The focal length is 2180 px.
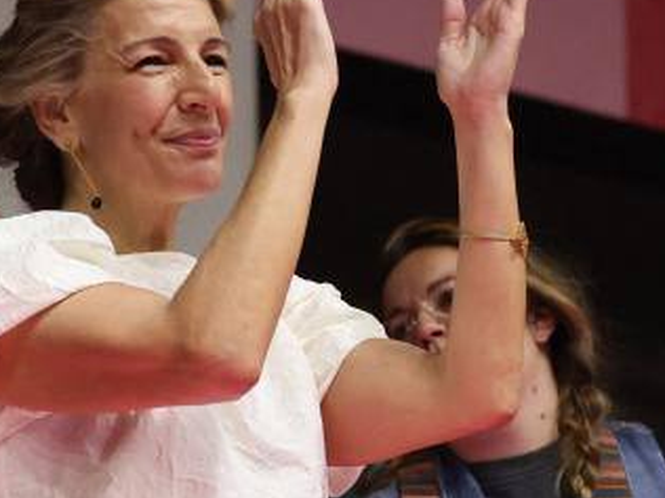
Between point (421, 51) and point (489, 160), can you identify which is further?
point (421, 51)

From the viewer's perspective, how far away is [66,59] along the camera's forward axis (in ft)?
7.08

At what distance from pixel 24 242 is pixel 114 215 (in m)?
0.22

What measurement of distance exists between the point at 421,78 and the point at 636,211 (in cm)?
247

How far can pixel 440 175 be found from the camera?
6.90 meters

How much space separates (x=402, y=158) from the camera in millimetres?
6383

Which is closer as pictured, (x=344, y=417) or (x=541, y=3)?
(x=344, y=417)

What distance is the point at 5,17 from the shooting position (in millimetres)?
4412

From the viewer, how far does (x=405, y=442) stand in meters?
2.14

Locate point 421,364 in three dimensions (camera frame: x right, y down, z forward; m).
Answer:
(0.09, 0.11, 2.14)

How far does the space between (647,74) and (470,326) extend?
3.30 meters

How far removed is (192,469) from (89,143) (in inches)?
15.4

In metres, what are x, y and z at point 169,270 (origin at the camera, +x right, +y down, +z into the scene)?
(-0.15, 0.02, 2.08)

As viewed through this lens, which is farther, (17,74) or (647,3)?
(647,3)

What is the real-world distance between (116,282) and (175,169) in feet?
0.69

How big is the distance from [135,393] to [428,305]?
3.87ft

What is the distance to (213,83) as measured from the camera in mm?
2141

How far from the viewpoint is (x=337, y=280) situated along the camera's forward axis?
6813 millimetres

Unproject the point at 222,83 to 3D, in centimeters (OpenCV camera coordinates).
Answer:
(-11, -16, 216)

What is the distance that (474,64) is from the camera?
7.22ft

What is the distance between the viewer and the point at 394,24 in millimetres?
4842
